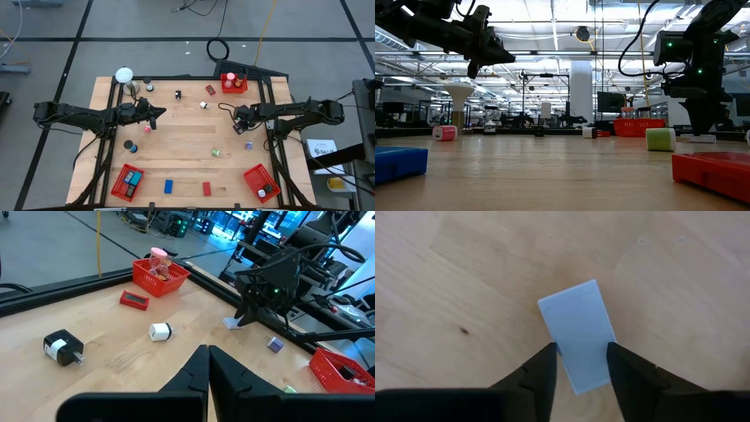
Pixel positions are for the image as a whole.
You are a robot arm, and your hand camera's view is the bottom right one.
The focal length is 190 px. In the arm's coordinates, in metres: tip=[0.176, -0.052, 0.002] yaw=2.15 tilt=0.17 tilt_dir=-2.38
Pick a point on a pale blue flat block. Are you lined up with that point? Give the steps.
Pale blue flat block: pixel (579, 333)
Spot straight below the gripper: (581, 350)
Error right in the picture: about -0.002 m
Error up in the picture: about 0.012 m
Picture right, in the arm's axes = (cos(yaw), sin(yaw)) = (cos(2.15), sin(2.15)) = (-0.547, 0.837)
Picture up, in the arm's axes = (-sin(yaw), cos(yaw)) = (-0.837, -0.547)
Move = error right * picture right + error up * picture up = -0.002 * (-0.547, 0.837) + 0.012 * (-0.837, -0.547) = (-0.009, -0.008) m
Goal = tip + move = (0.176, -0.052) + (-0.009, -0.008) = (0.167, -0.060) m
Distance to move = sqrt((-0.009)^2 + (-0.008)^2) = 0.012 m
Lined up (within 0.02 m)? 0.012 < 0.02, so yes
